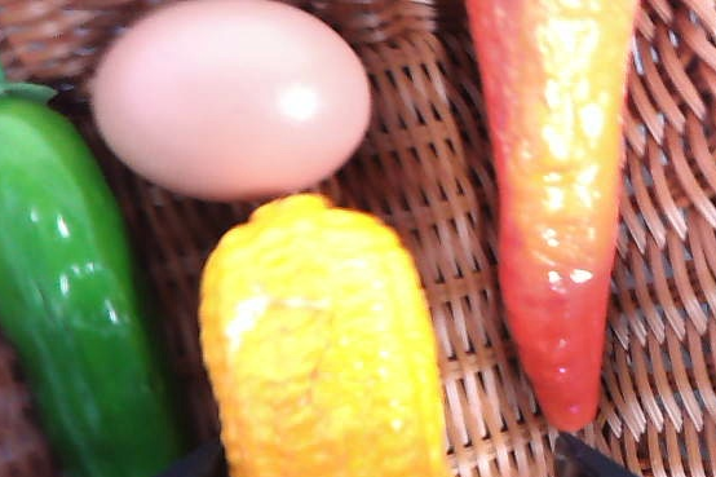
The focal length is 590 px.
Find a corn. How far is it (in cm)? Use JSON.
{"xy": [326, 428], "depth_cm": 10.8}
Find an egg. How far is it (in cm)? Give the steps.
Position in the image: (230, 97)
Edge pixels: (91, 100), (370, 100)
Size in pixels = 370 - 91 = 279 px
True size ~ 6.2 cm
Distance from the camera = focal length * true size / size in pixels = 590 * 6.2 / 279 = 13.1 cm
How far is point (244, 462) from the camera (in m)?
0.111
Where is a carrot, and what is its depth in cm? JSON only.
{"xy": [552, 194], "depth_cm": 12.9}
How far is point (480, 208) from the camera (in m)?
0.163
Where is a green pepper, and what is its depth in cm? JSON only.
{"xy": [61, 286], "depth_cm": 12.3}
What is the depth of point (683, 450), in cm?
14.5
